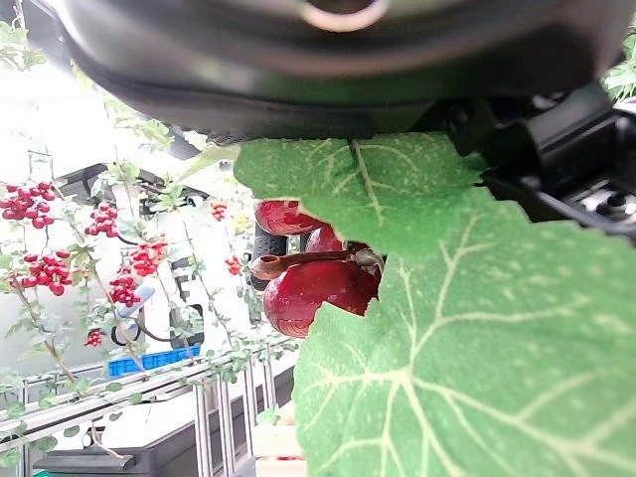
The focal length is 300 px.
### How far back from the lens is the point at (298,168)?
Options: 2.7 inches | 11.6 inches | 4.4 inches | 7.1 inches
2.7 inches

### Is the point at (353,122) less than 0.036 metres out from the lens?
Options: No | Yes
No

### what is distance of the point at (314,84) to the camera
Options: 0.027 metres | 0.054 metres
0.054 metres

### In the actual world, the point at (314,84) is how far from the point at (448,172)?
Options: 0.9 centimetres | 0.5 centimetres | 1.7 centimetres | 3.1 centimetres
3.1 centimetres

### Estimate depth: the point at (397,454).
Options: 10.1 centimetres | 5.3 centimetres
5.3 centimetres

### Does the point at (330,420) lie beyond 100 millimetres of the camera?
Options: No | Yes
No

